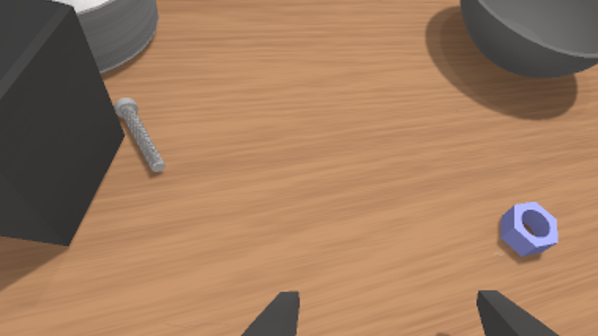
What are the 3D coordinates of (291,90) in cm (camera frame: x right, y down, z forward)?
(-0.2, -3.5, 18.8)

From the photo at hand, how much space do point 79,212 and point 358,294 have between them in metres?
0.10

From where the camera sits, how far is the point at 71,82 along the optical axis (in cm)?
12.2

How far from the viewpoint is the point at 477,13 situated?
19.3cm

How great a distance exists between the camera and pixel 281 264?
0.14 meters

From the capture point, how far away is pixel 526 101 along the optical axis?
8.09 inches

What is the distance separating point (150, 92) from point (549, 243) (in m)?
0.17

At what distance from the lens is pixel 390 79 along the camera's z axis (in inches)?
7.91

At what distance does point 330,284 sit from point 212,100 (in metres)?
0.09

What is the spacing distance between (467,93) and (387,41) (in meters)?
0.05

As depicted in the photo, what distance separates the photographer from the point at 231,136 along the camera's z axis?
168 mm

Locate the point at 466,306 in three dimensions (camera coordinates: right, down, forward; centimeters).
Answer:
(6.2, 5.2, 13.5)

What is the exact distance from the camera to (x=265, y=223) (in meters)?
0.15

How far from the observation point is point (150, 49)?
7.53 inches
